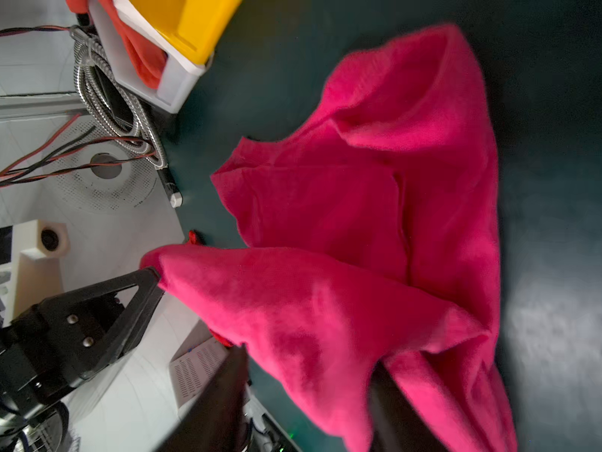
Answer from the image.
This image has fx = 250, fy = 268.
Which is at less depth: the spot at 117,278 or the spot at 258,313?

That's the spot at 258,313.

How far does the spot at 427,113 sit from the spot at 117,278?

approx 230 mm

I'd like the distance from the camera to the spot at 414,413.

Looks like 65 mm.

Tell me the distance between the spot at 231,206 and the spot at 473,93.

roughly 218 mm

